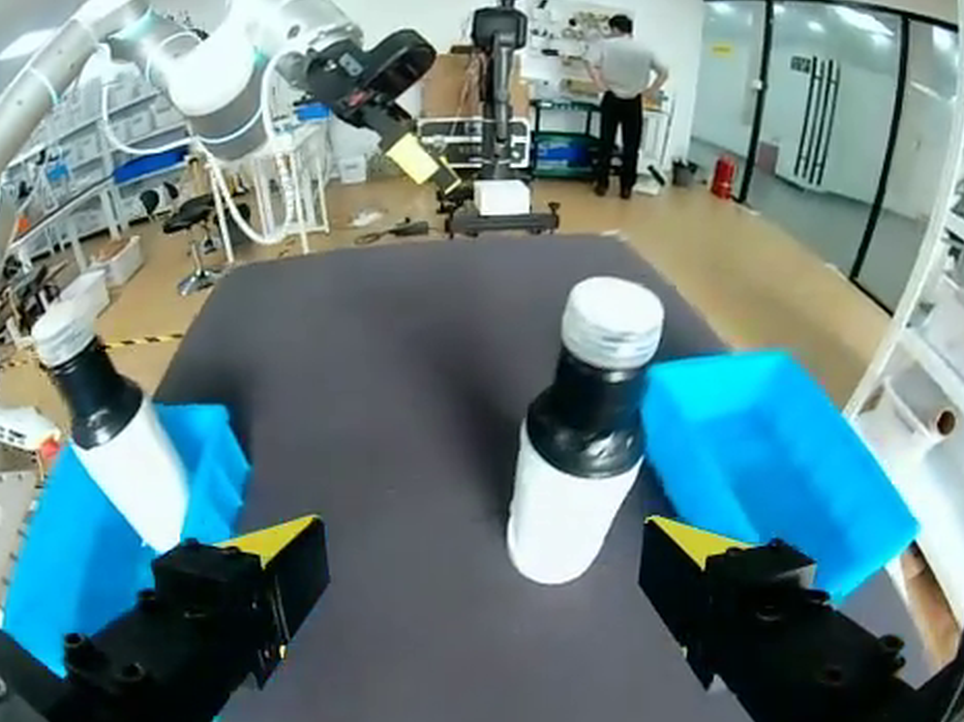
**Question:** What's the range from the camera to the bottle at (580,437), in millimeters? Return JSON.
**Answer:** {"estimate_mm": 191}

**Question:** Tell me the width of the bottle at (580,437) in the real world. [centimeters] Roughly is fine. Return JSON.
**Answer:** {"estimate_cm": 6}

